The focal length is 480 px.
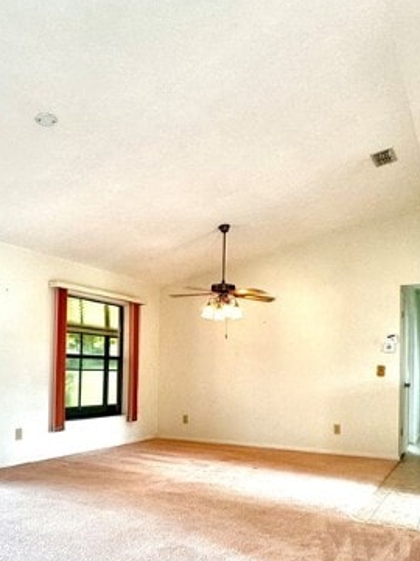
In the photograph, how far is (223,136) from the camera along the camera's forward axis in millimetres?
4086

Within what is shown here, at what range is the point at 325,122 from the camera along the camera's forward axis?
4.05 metres

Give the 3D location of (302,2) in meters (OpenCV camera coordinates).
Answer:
(0.52, -1.47, 2.89)

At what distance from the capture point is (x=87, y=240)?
5.80 meters

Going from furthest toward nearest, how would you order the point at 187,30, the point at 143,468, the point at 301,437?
1. the point at 301,437
2. the point at 143,468
3. the point at 187,30

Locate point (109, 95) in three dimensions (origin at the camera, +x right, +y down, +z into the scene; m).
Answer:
(-0.65, -1.17, 3.47)

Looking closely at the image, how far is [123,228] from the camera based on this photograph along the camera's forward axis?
5592 millimetres

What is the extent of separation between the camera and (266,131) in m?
4.09

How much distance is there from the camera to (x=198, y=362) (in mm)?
7430

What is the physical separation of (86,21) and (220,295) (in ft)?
9.58

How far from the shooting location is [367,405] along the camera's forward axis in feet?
19.6

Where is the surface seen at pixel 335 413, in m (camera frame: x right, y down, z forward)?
(1.69, 1.82, 6.19)

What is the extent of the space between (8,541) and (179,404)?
183 inches

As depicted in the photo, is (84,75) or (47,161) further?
(47,161)

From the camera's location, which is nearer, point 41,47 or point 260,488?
point 41,47

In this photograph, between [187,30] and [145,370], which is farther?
[145,370]

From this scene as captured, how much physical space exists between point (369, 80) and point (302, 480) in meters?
3.57

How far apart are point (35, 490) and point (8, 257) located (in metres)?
2.59

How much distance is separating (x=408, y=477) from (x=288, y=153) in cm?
350

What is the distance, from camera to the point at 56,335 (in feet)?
19.4

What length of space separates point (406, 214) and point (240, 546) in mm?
4766

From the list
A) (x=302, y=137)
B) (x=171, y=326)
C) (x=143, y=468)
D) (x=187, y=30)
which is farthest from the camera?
(x=171, y=326)

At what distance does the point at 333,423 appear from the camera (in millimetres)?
6183
